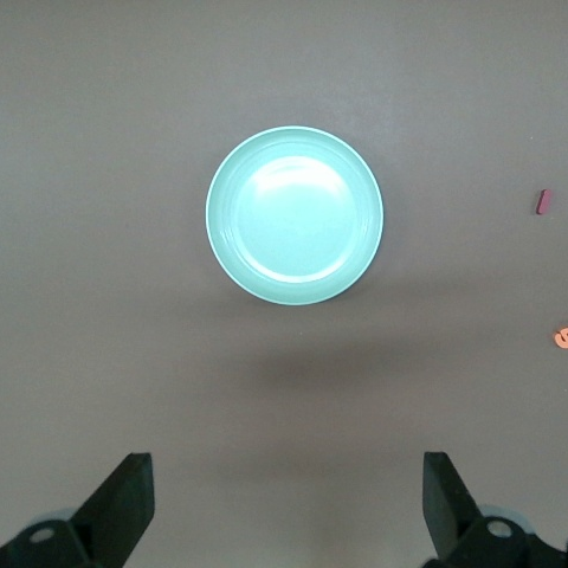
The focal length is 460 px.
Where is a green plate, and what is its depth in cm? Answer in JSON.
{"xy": [295, 207], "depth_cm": 52.6}
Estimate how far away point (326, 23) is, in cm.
49.3
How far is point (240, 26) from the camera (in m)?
0.495
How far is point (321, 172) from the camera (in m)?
0.518
